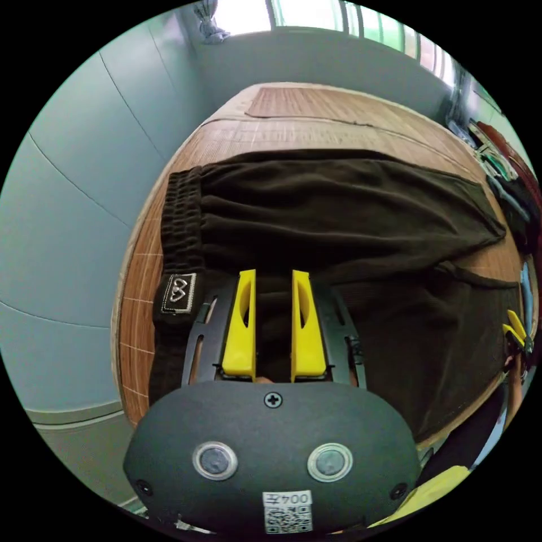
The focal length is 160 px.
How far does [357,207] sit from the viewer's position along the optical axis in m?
0.191

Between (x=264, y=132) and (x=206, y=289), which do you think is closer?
(x=206, y=289)

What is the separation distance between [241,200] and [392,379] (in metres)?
0.288

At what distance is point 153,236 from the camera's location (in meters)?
0.188

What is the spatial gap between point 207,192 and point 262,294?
6.28 inches

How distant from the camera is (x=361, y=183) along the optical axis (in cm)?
20.3

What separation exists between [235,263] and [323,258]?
98mm

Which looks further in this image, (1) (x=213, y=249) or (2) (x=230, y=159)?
(2) (x=230, y=159)

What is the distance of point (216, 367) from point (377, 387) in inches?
6.79

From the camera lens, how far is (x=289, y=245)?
0.176 meters

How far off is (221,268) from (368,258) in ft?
0.547

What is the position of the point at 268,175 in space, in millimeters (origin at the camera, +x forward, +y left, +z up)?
(209, 7, 148)

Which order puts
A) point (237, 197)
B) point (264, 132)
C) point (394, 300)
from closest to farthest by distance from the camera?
point (394, 300) → point (237, 197) → point (264, 132)

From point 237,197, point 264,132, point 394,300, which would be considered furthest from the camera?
point 264,132

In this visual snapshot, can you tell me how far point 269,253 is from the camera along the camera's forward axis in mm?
177

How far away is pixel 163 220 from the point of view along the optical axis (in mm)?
167

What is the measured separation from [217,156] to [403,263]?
0.354 meters

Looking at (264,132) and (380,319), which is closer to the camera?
(380,319)

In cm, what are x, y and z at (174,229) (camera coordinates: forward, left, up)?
(16.7, 12.1, 5.7)

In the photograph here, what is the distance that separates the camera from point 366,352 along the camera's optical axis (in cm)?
13.9

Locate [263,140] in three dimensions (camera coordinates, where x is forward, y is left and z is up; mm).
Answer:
(271, 20, 295)

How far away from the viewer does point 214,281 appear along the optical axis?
0.535ft

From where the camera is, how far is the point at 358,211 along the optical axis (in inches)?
7.43
